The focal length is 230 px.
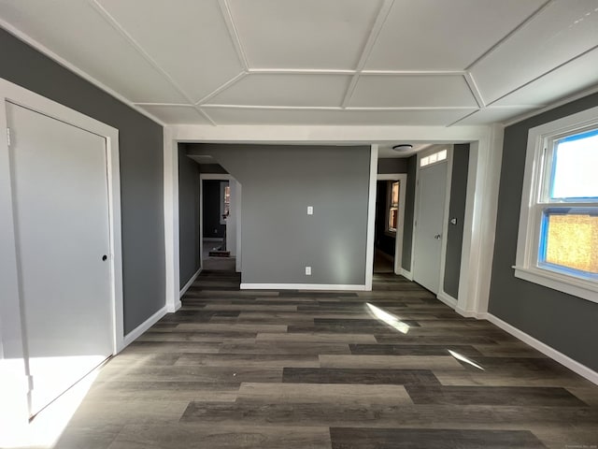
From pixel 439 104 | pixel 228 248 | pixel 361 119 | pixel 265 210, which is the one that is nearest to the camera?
pixel 439 104

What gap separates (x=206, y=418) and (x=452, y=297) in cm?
327

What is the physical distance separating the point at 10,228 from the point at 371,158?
3697 mm

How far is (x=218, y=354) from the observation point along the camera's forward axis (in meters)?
2.11

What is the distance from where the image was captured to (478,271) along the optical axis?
288 centimetres

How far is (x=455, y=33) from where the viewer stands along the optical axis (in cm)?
127

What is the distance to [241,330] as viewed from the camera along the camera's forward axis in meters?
2.51

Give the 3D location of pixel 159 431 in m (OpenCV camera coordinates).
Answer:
(-0.85, 1.25, 1.38)

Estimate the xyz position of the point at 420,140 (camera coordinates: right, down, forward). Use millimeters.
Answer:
(1502, -1030, 2807)

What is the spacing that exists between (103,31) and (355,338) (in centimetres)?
306

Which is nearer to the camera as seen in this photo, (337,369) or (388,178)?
(337,369)

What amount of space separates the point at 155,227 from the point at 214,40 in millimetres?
2095

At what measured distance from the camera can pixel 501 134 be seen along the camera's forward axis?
269 cm

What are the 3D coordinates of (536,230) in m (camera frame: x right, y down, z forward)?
(2.44, 0.06, 2.33)

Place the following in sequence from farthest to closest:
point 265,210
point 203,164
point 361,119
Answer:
point 203,164, point 265,210, point 361,119

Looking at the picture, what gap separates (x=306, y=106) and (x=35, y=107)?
1926 millimetres

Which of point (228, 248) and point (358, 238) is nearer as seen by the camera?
point (358, 238)

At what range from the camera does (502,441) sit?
4.42 ft

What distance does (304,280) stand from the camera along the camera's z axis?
374cm

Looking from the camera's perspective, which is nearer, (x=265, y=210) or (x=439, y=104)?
(x=439, y=104)

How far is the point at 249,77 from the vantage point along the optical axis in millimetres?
1721

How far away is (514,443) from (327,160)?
329cm

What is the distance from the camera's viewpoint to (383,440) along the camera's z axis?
135 cm
